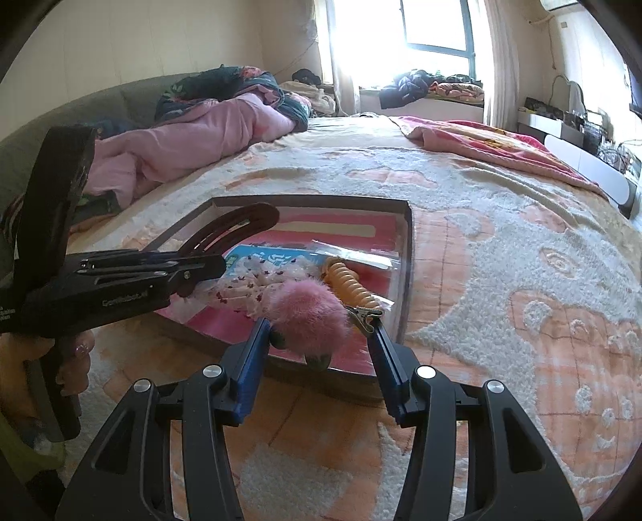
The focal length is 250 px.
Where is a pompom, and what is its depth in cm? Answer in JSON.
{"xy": [306, 314], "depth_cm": 10.3}
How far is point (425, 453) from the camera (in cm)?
4.1
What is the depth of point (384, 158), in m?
0.535
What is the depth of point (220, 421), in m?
0.060
